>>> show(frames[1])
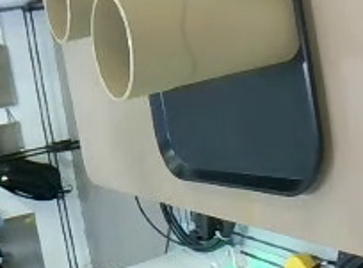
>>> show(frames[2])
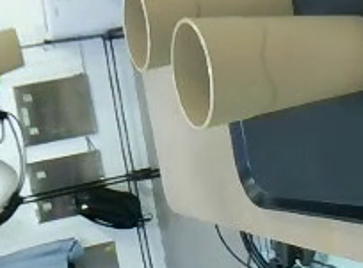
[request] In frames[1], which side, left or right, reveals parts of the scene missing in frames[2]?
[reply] right
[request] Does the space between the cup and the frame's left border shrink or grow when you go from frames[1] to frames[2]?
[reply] grow
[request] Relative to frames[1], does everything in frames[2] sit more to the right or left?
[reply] right
